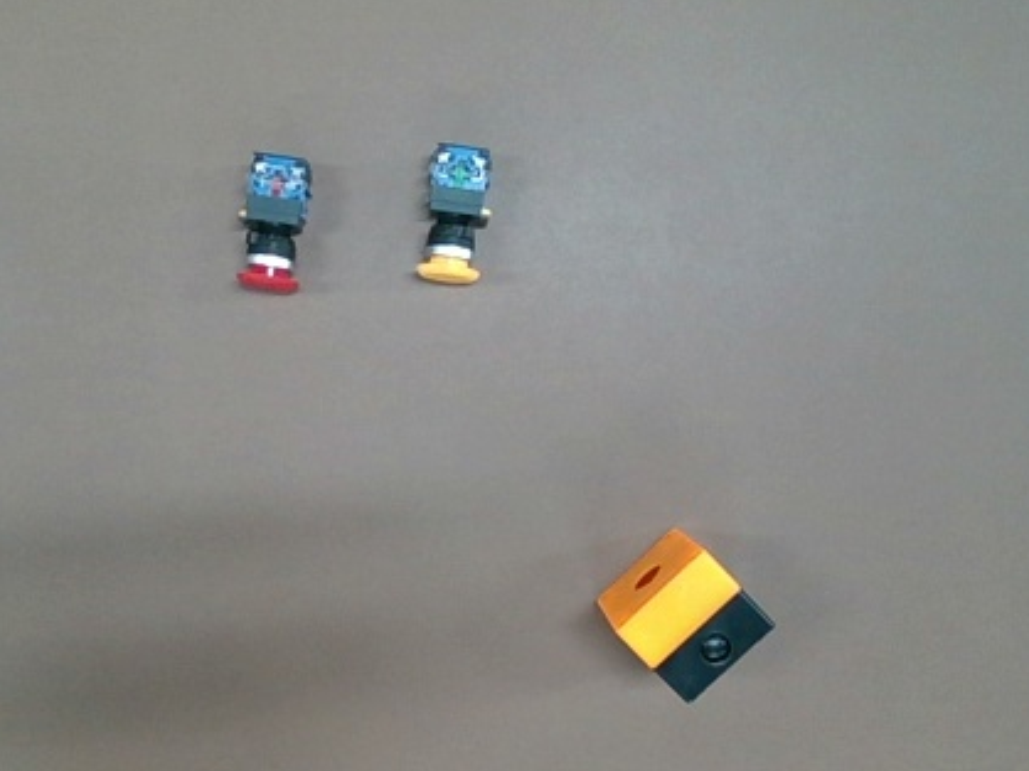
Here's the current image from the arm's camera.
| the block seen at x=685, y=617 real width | 0.089 m |
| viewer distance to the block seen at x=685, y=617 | 0.563 m |
